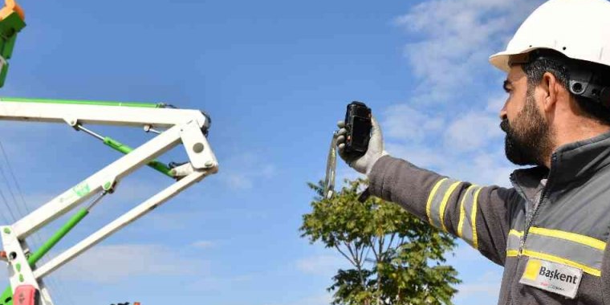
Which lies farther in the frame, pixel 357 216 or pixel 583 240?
pixel 357 216

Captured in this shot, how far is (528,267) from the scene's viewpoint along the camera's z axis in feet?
6.10

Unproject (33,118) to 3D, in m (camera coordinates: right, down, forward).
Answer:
(-4.23, -0.52, 10.96)

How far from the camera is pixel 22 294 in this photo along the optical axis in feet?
33.0

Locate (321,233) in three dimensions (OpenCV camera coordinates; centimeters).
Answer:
(37, 177, 1504)

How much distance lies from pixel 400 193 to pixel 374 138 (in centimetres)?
33

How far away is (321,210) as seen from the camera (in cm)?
1504

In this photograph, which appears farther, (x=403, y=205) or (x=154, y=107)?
(x=154, y=107)

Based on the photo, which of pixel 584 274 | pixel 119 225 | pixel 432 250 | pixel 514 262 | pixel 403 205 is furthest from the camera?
pixel 432 250

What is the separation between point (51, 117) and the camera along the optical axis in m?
11.0

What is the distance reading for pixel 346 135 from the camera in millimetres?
2925

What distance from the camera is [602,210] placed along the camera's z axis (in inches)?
66.8

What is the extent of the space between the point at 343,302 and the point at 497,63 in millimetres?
12614

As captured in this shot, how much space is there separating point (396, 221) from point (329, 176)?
443 inches

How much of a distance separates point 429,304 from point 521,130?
12.3 m

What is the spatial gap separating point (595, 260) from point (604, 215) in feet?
0.38

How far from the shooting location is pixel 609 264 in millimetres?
1626

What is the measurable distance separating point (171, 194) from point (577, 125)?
30.8 feet

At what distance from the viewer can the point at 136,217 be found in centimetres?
1080

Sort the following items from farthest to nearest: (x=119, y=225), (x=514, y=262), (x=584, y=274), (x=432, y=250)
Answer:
1. (x=432, y=250)
2. (x=119, y=225)
3. (x=514, y=262)
4. (x=584, y=274)

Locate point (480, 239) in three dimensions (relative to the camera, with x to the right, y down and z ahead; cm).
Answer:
(63, 31, 244)

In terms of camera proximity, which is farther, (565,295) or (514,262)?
(514,262)

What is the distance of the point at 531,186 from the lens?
6.85ft
